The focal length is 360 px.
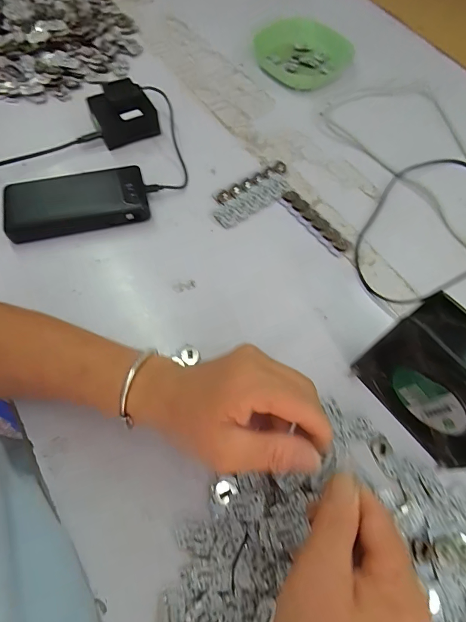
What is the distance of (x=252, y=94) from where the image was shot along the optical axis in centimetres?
54.0

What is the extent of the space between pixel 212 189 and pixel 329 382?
0.27 m

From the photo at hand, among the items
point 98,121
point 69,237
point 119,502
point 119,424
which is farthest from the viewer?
point 98,121

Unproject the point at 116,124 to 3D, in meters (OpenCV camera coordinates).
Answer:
(-0.150, -0.240, 0.460)

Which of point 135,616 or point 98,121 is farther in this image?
point 98,121

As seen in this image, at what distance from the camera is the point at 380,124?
1.841ft

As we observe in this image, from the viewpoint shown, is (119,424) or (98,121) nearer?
(119,424)

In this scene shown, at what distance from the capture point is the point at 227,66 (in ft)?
1.88

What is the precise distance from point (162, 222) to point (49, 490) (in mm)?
292

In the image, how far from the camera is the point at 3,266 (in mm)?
392

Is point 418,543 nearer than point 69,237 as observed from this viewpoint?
Yes

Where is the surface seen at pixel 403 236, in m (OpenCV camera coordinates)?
(0.201, -0.088, 0.422)

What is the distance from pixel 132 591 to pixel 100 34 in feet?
2.38

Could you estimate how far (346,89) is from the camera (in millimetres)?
556

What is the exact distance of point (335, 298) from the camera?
390mm

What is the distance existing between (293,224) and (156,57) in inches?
15.36

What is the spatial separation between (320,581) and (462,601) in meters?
0.18

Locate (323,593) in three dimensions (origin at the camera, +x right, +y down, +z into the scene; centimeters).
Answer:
(4.4, 13.7, 17.4)

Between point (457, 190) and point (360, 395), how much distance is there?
31.5 centimetres

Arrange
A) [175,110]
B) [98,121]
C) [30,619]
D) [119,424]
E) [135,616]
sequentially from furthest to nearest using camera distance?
[175,110]
[98,121]
[119,424]
[135,616]
[30,619]

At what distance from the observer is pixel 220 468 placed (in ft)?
0.71

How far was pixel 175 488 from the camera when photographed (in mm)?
303

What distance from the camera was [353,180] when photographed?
0.47m
